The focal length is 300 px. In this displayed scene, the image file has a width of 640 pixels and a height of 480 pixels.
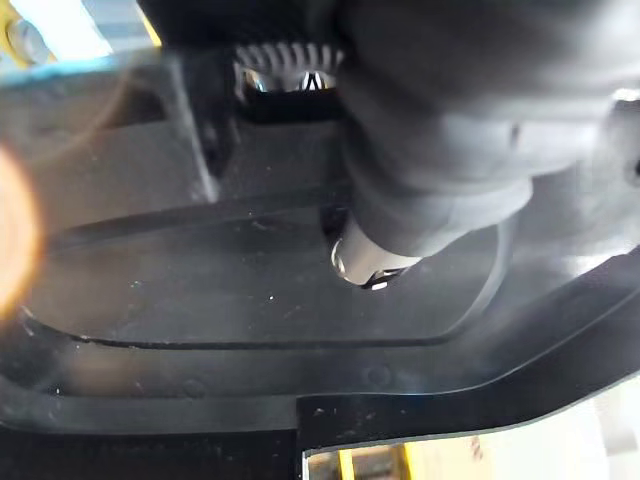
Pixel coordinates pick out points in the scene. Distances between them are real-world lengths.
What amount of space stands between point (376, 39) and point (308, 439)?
0.634 ft

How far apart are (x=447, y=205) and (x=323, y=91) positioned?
6.0cm

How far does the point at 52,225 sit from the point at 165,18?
0.283 feet

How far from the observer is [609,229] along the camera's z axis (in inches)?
6.57

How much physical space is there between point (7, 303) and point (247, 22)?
0.171 metres

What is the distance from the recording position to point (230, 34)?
0.078m

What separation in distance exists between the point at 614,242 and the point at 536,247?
0.047 meters

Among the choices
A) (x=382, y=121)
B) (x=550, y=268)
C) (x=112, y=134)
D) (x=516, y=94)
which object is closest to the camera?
(x=516, y=94)

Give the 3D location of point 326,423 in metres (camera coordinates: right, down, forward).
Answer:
(-0.001, 0.111, 0.192)

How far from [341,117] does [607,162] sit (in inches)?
3.80

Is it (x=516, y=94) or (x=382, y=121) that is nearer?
(x=516, y=94)

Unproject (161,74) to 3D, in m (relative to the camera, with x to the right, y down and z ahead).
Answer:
(-0.043, -0.045, 0.079)

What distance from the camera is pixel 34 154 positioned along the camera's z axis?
0.270ft

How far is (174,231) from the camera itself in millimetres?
198

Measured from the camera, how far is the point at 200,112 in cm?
9.0

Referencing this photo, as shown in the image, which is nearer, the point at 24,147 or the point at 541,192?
the point at 24,147

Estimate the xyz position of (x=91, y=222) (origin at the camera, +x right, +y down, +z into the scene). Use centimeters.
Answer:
(-11.5, -1.2, 14.7)

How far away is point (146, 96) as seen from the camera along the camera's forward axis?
0.112 meters

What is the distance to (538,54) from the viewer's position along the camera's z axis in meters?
0.056

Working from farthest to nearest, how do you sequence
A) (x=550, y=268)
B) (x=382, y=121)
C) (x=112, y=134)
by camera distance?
(x=550, y=268) > (x=112, y=134) > (x=382, y=121)

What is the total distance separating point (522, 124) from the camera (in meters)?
0.069

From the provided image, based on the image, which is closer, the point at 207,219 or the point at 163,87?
the point at 163,87

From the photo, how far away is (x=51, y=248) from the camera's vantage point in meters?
0.120
